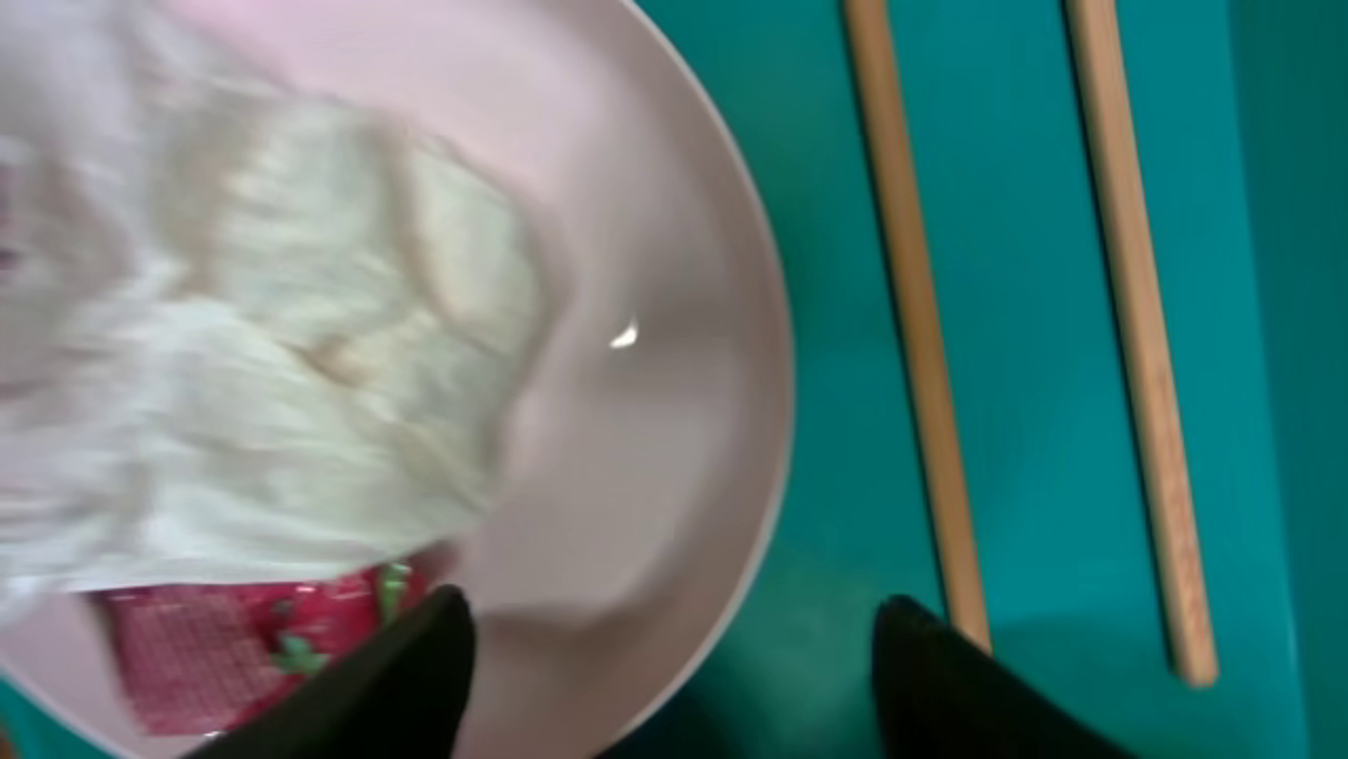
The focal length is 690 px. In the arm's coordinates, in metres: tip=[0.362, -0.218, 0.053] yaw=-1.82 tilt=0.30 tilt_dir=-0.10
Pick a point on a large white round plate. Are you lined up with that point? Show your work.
Large white round plate: pixel (611, 559)
Where the gripper would land: (682, 510)
Gap right in the picture: about -0.015 m
Gap up in the picture: about -0.012 m
Picture right, in the arm's axes = (cos(yaw), sin(yaw)) = (cos(-1.82), sin(-1.82)) = (-0.247, -0.969)
Picture up, in the arm's axes = (-sin(yaw), cos(yaw)) = (0.969, -0.247)
Move = gap right * picture right + gap up * picture up = -0.015 * (-0.247, -0.969) + (-0.012) * (0.969, -0.247) = (-0.008, 0.017) m
Goal = tip + move = (0.362, -0.218) + (-0.008, 0.017) = (0.354, -0.201) m
Length of the move = sqrt((-0.008)^2 + 0.017^2) = 0.019 m
Lined up (within 0.02 m)? 0.019 < 0.02, so yes
